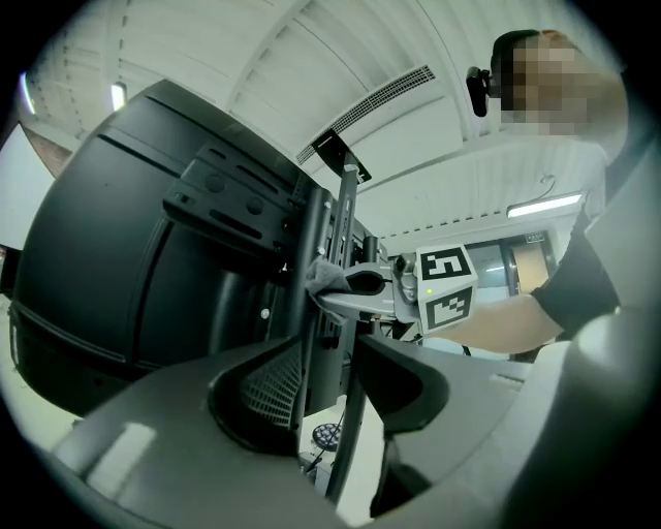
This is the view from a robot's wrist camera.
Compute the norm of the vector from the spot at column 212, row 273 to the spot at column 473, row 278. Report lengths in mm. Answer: approximately 354 millimetres
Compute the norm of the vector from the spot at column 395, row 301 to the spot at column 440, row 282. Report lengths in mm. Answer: approximately 58 millimetres
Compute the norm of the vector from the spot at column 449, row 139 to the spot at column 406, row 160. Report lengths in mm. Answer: approximately 427 millimetres
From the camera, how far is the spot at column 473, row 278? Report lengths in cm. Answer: approximately 12.1 centimetres
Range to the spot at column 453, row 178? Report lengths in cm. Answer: approximately 154.0 centimetres
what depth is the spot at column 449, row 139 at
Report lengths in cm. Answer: approximately 89.9 centimetres
